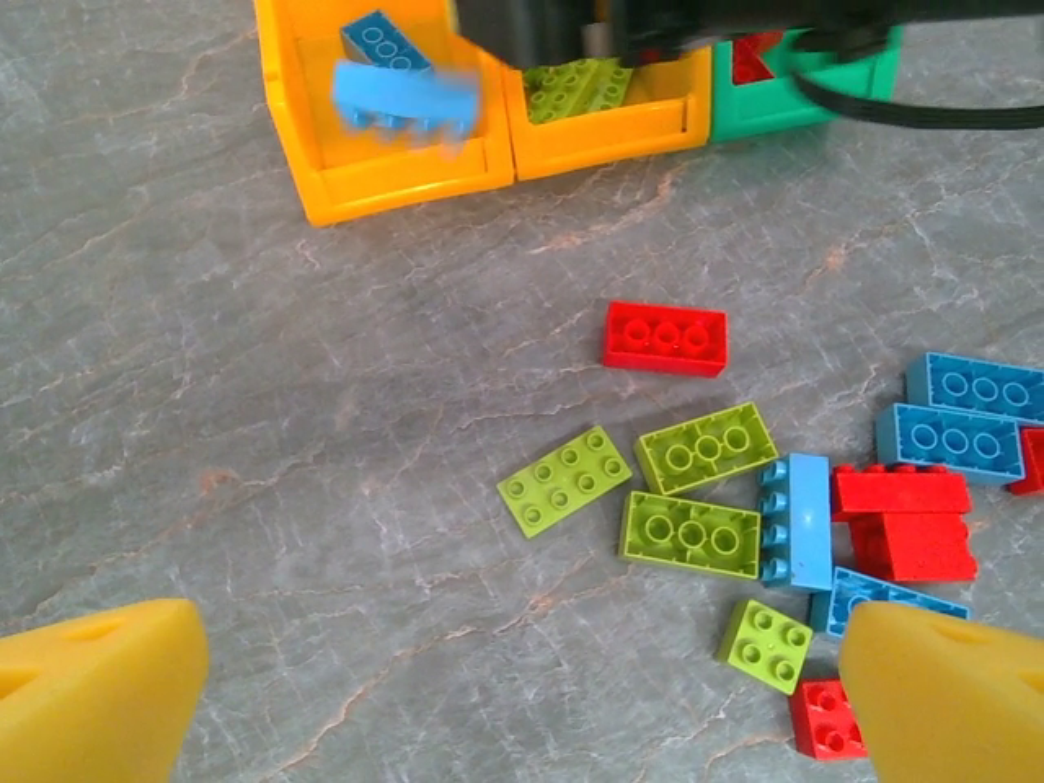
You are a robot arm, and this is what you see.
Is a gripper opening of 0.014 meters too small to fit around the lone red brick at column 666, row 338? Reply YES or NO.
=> YES.
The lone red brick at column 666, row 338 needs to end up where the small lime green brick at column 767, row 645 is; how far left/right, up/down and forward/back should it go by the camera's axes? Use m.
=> Right: 0.033 meters, down: 0.146 meters, back: 0.058 meters.
